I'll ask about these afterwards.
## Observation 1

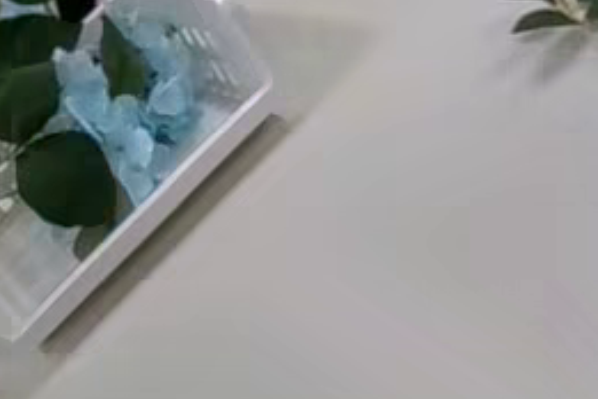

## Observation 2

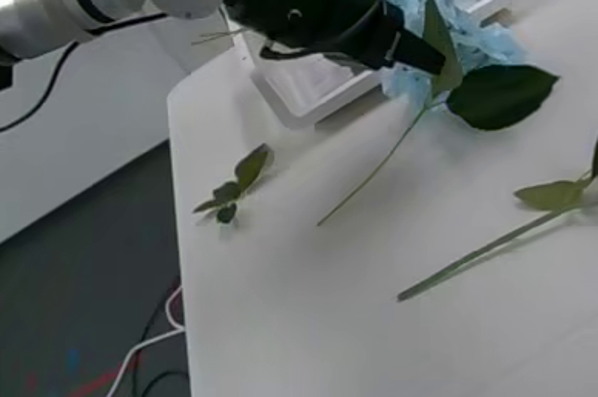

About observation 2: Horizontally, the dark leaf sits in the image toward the right.
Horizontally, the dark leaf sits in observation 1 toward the left.
